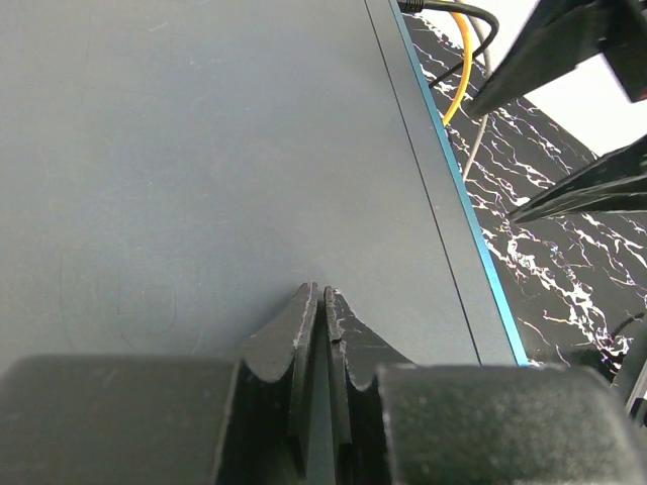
Find the depth of the surface at x=181, y=159.
1. 49 millimetres 2. 26 millimetres 3. 172 millimetres 4. 91 millimetres
Answer: 3.
Give me the depth of the surface at x=518, y=25.
1. 400 millimetres 2. 150 millimetres 3. 653 millimetres 4. 245 millimetres
Answer: 3.
Depth reading at the surface at x=121, y=207?
1. 235 millimetres 2. 159 millimetres 3. 73 millimetres 4. 107 millimetres
Answer: 2.
Estimate how far from the lens the surface at x=235, y=269 is.
1. 324 millimetres 2. 155 millimetres 3. 74 millimetres 4. 36 millimetres
Answer: 2.
Please tell me the depth of the surface at x=620, y=99 as seen from the camera.
1. 2169 millimetres 2. 623 millimetres 3. 1162 millimetres
Answer: 2.
